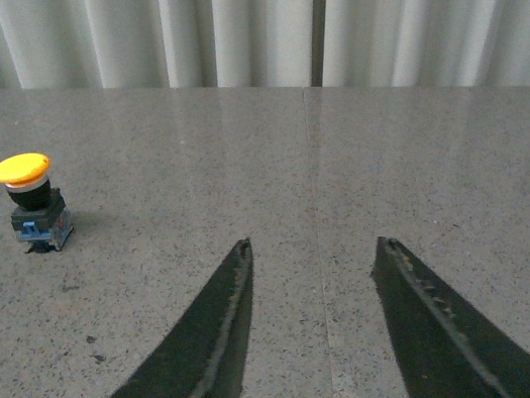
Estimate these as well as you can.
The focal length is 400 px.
**Question:** How far must the end effector move forward until its tips are level with the yellow cap near (21, 170)? Tell me briefly.
**Answer:** Approximately 177 millimeters.

**Question:** In this wrist-cam shot, is the yellow cap near (21, 170) on the left or the right side of the fingers? Tell me briefly.
**Answer:** Confirmed: left.

